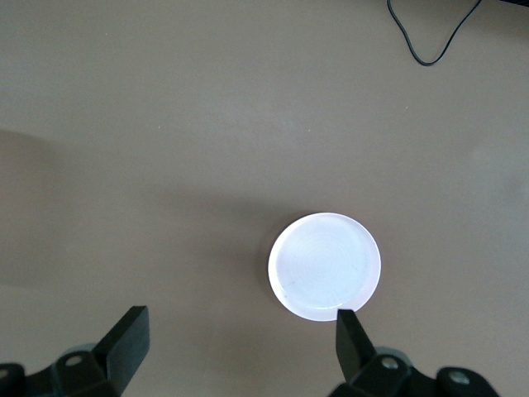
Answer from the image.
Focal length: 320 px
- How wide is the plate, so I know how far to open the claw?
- 18 cm
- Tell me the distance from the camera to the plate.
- 53 cm
